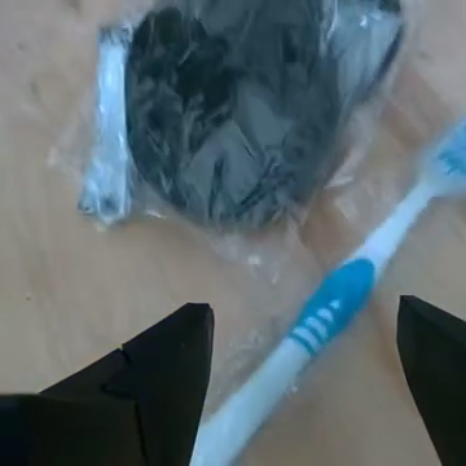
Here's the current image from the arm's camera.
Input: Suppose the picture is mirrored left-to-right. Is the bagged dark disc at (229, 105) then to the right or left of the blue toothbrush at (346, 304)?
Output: right
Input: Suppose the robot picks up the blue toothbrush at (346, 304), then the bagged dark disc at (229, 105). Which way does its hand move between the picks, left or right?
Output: left
